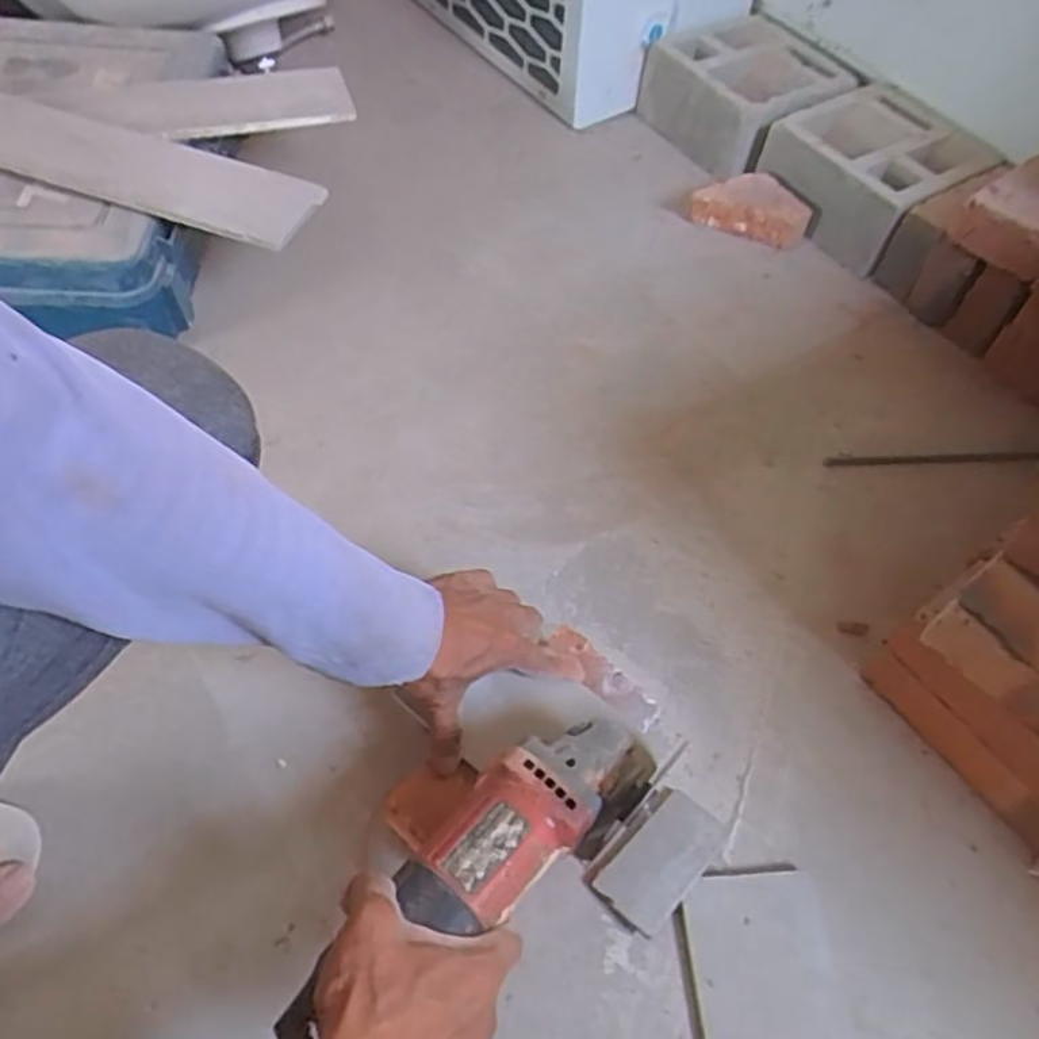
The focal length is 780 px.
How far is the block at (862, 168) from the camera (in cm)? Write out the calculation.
Opposite edges: (830, 257), (971, 136)
Actual span: about 23.3 cm
Apparent span = sqrt((971 - 830)^2 + (257 - 136)^2) = 186 px
Depth = focal length * actual span / apparent span = 780 * 23.3 / 186 = 97.7 cm
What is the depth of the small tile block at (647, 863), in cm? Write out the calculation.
Opposite edges: (697, 803), (613, 912)
Actual span: about 9.6 cm
Apparent span = sqrt((697 - 613)^2 + (912 - 803)^2) = 138 px
Depth = focal length * actual span / apparent span = 780 * 9.6 / 138 = 54.3 cm
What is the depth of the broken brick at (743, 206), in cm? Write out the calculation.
Opposite edges: (693, 192), (807, 228)
Actual span: about 14.6 cm
Apparent span = sqrt((807 - 693)^2 + (228 - 192)^2) = 120 px
Depth = focal length * actual span / apparent span = 780 * 14.6 / 120 = 94.9 cm
